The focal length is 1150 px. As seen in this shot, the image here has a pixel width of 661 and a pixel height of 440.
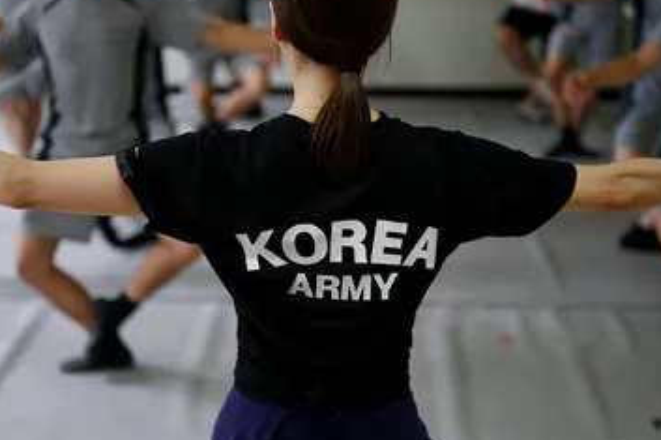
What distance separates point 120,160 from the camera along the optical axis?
1.34 metres

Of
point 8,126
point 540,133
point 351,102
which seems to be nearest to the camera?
point 351,102

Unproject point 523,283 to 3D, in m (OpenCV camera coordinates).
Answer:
(0.72, 0.24, 4.29)

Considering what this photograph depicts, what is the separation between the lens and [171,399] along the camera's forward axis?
332 cm

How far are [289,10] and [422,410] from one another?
84.7 inches

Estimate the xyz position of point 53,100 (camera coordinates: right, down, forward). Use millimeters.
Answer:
(-833, -361, 3466)

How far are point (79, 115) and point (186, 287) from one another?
3.26ft

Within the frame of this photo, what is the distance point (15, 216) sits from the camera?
512 cm

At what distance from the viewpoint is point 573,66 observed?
6.94 metres

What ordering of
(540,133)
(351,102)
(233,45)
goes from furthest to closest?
(540,133)
(233,45)
(351,102)

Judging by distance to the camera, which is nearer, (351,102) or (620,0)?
(351,102)

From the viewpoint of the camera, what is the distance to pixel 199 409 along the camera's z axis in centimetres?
326

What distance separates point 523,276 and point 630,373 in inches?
37.0

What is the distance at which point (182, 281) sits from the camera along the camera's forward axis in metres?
4.30

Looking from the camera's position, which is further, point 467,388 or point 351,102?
point 467,388

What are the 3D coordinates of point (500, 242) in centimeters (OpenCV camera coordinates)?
(71, 9, 481)

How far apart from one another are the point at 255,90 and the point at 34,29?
2.90m

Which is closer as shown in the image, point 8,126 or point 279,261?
point 279,261

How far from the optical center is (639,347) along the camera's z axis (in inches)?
145

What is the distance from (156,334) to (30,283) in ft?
1.72

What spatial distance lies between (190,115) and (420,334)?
3.74 m

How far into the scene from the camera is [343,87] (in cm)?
132

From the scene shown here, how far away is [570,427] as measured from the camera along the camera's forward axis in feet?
10.4
